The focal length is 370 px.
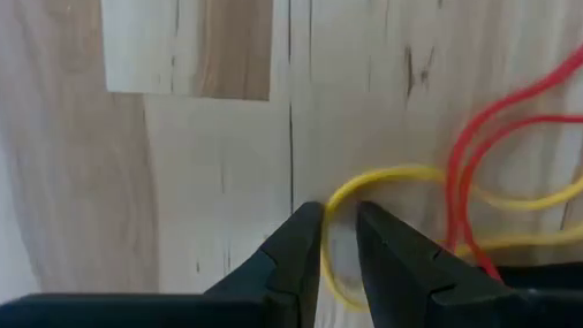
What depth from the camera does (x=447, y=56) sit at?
0.10 m

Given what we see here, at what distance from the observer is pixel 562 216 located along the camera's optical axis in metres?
0.11

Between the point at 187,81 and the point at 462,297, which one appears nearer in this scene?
the point at 462,297

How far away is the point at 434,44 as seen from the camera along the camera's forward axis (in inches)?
3.72

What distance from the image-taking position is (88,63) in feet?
0.33

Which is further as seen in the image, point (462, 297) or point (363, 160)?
point (363, 160)

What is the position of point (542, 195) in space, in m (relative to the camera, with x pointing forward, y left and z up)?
(0.105, -0.073, -0.009)

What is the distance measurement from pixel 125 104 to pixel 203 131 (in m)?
0.02

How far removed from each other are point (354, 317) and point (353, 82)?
74mm

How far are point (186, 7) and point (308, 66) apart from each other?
34 millimetres

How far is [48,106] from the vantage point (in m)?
0.10

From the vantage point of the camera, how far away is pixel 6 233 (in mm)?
115

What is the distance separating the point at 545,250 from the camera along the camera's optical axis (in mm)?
109

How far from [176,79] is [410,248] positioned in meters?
0.07

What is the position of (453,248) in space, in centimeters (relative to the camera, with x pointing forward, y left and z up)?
(11.0, -4.8, -2.5)

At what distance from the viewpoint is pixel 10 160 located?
0.357ft

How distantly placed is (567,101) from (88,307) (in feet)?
0.38

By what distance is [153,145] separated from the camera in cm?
10.6

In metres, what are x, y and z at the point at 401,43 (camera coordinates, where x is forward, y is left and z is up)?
(0.095, -0.029, 0.031)

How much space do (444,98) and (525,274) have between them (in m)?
0.06
